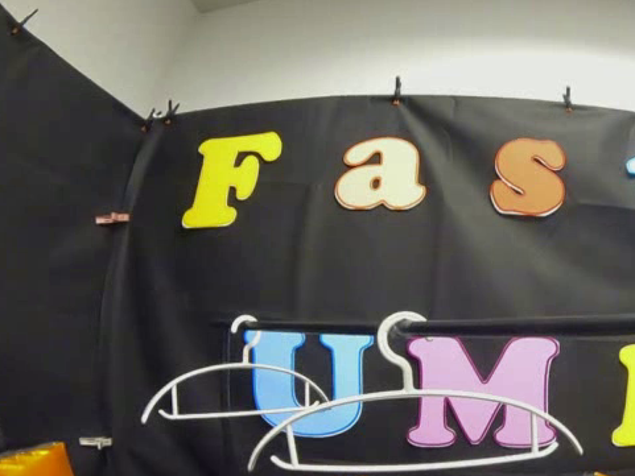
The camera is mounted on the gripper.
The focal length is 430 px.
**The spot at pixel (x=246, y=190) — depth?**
1.154 m, roughly.

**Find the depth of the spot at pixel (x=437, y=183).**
It's 1.046 m away.

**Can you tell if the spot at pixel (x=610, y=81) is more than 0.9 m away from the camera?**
Yes

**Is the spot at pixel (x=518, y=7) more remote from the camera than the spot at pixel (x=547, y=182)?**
Yes

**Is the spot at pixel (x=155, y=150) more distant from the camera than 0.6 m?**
Yes

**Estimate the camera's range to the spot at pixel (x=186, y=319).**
Close to 1.077 m.

